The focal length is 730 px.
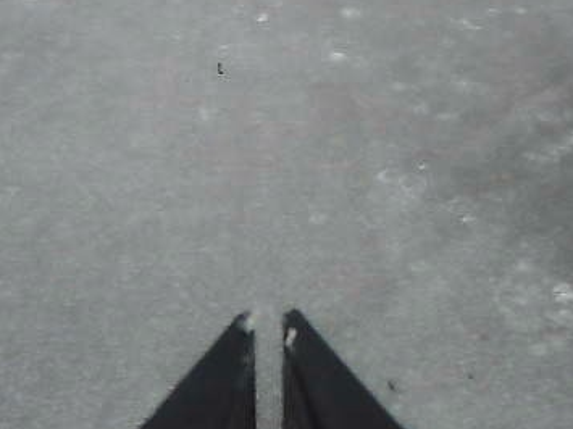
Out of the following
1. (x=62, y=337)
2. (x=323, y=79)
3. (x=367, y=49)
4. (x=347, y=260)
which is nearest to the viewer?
(x=62, y=337)

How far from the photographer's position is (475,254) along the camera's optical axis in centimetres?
31.7

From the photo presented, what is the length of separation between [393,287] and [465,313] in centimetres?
3.0

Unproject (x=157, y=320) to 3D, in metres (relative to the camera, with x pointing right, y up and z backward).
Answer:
(-0.050, -0.041, -0.289)

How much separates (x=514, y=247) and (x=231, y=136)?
15.8cm

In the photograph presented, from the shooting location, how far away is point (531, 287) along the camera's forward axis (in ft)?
0.986

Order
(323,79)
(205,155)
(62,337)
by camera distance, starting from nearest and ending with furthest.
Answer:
(62,337), (205,155), (323,79)

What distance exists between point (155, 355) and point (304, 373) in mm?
185

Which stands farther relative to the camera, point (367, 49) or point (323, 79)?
point (367, 49)

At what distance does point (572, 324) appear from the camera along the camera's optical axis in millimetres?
285

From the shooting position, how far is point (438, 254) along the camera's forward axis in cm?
31.8

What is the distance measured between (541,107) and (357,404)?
1.174ft

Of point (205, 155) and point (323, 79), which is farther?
point (323, 79)

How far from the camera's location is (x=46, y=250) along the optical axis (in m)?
0.322

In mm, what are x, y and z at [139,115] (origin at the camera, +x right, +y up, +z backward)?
(-84, 57, -416)

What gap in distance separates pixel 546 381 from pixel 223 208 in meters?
0.157

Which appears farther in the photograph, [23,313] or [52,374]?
[23,313]

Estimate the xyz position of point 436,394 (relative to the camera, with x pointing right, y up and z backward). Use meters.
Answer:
(0.052, -0.062, -0.260)

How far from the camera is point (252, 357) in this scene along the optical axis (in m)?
0.116

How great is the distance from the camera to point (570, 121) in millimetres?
400

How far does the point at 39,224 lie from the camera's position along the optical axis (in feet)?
1.106

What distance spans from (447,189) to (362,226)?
5.1 cm

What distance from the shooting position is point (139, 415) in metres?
0.255
